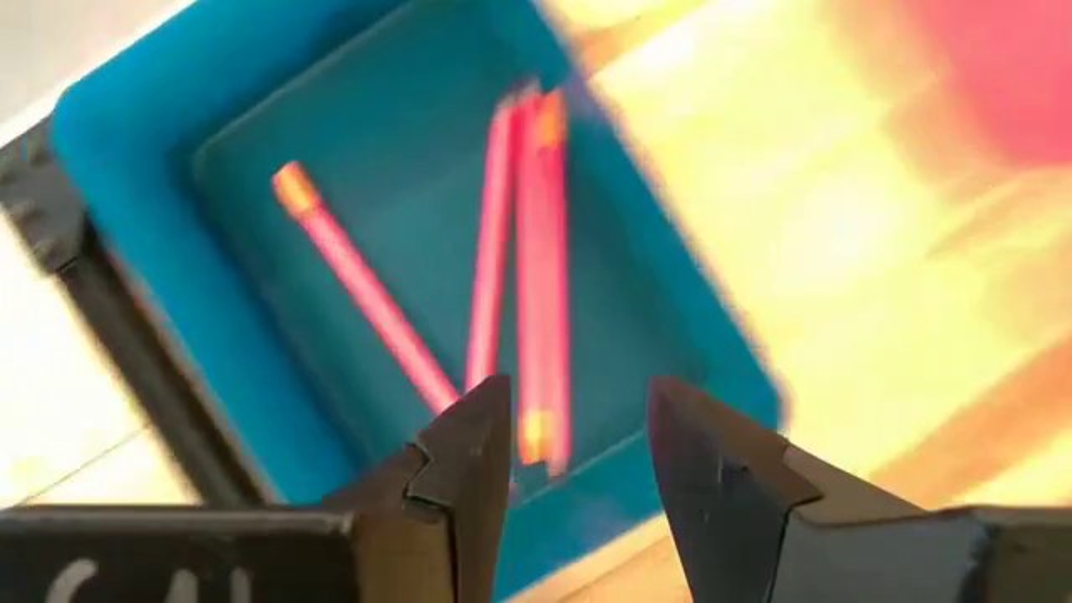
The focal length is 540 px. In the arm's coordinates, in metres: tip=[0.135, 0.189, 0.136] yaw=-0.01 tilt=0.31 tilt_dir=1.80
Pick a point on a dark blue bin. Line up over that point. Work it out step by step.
Dark blue bin: at (352, 86)
Spot straight below the gripper: (586, 330)
Error right in the image ≈ -0.112 m
Error up in the image ≈ 0.120 m
Image right, in the arm's axes = (cos(yaw), sin(yaw)) = (cos(-0.01), sin(-0.01)) = (1.000, -0.010)
Image up, in the arm's axes = (-sin(yaw), cos(yaw)) = (0.010, 1.000)
Move = error right * image right + error up * image up = -0.112 * (1.000, -0.010) + 0.120 * (0.010, 1.000) = (-0.111, 0.121) m
Goal = tip + move = (0.135, 0.189) + (-0.111, 0.121) = (0.024, 0.310) m
Distance to move = sqrt((-0.111)^2 + 0.121^2) = 0.164 m
Lined up before the move (within 0.02 m)? 0.164 >= 0.02, so no
